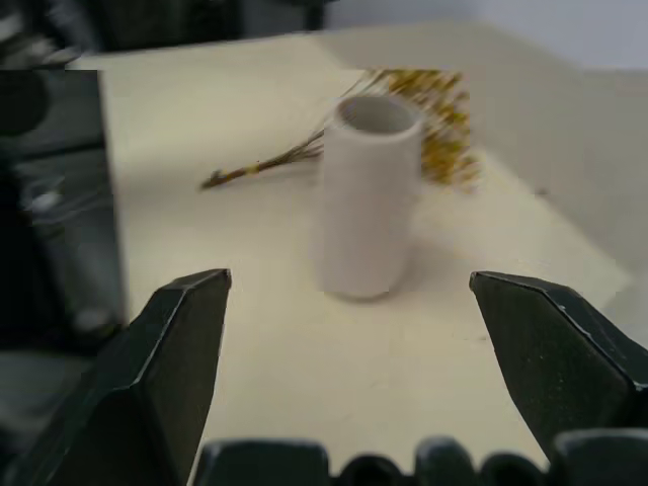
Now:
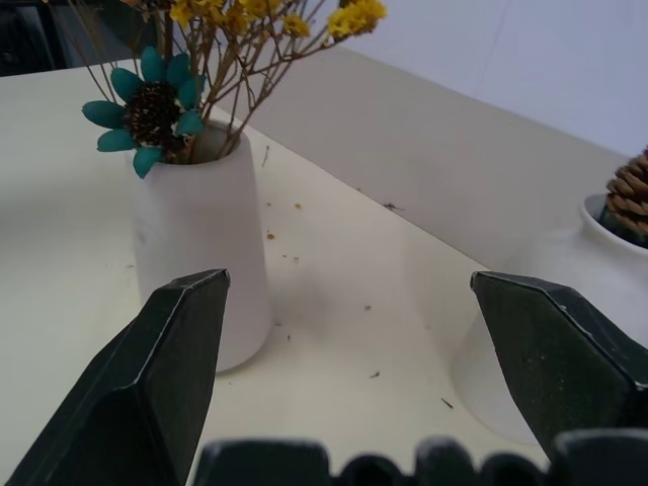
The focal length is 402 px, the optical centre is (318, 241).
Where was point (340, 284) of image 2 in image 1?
[473, 255]
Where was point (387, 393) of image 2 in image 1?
[490, 358]
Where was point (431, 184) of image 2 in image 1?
[601, 179]
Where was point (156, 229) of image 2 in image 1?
[336, 177]
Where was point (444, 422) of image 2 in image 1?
hidden
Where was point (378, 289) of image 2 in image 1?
[508, 269]
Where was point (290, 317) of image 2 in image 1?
[420, 272]
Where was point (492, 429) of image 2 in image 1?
hidden
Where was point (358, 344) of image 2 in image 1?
[475, 311]
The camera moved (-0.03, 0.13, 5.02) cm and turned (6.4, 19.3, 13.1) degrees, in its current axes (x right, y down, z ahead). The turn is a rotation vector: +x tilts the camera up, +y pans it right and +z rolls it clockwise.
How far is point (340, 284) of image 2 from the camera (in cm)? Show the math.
Same point in image 1: (473, 255)
Lens distortion: small
With the camera's turn undone = (473, 255) rotated by (-6.4, -19.3, -13.1) degrees = (336, 279)
Disparity in y = 279 - 284 = -5 px, too small to triangulate
Depth by eye ~ 32.9 cm
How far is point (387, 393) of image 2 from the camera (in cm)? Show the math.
Same point in image 1: (490, 358)
Lens distortion: small
With the camera's turn undone = (490, 358) rotated by (-6.4, -19.3, -13.1) degrees = (374, 370)
Disparity in y = 370 - 393 = -23 px
Pixels from centre = 370 - 241 = 129 px
Depth = (focal length * move down - pixels from centre * move ahead) / disparity = (402 * 0.13 - 129 * 5.02) / (-23) = (52.26 - 647.58) / (-23) = -595.32 / (-23) = 25.9 cm
